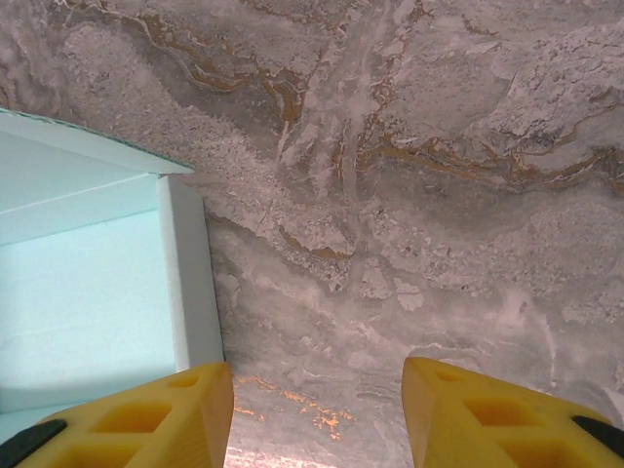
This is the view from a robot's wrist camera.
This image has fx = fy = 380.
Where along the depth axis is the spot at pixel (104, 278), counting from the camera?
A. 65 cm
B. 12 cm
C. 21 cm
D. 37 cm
C. 21 cm
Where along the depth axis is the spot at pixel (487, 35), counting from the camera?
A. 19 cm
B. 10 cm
A. 19 cm
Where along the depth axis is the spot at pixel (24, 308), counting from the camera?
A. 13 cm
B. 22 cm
B. 22 cm
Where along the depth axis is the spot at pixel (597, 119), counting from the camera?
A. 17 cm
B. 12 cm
A. 17 cm
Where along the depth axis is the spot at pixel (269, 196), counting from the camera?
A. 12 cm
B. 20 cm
B. 20 cm
